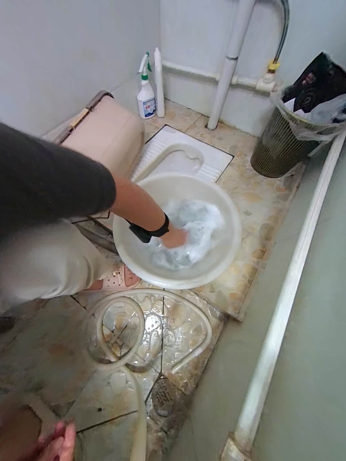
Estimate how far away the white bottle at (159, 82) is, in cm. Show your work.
Edges: (157, 47), (161, 117)
True span ≈ 35.0 cm
Apparent span = sqrt((161 - 157)^2 + (117 - 47)^2) = 70 px
Focal length ≈ 150 px
Depth = focal length * true span / apparent span = 150 * 35.0 / 70 = 75.0 cm
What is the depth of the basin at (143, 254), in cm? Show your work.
Edges: (113, 231), (241, 231)
True span ≈ 41.9 cm
Apparent span = 241 - 113 = 128 px
Depth = focal length * true span / apparent span = 150 * 41.9 / 128 = 49.1 cm
